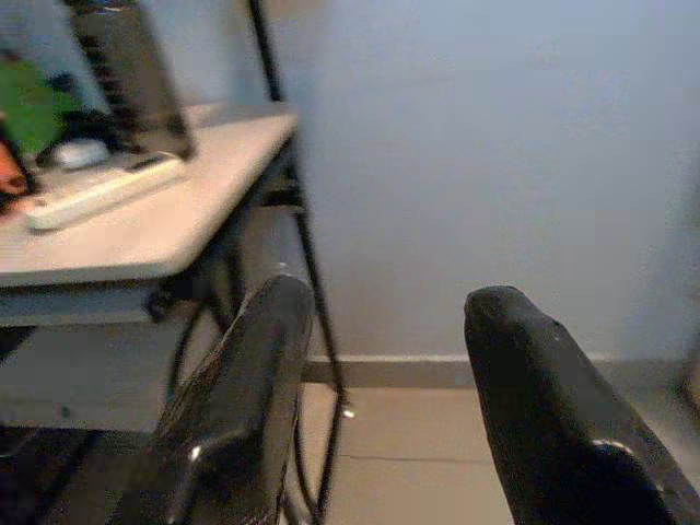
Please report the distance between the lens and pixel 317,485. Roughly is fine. Looking through the camera, pixel 317,485 is about 35 inches away.
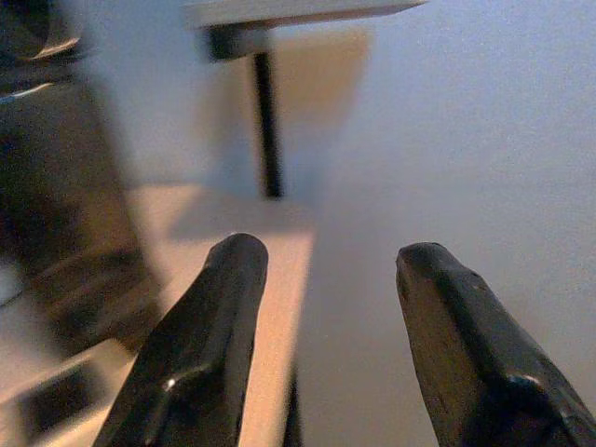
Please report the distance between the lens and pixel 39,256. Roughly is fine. Looking through the camera, pixel 39,256 is about 8 inches away.
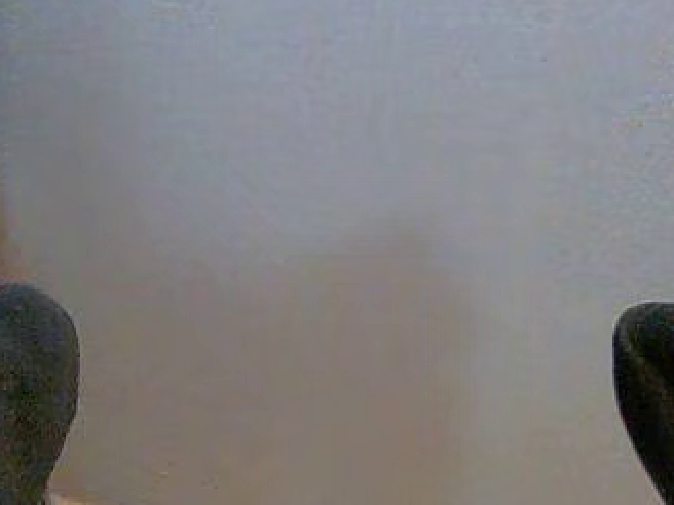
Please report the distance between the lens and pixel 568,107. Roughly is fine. Looking through the camera, pixel 568,107 is about 17 inches away.
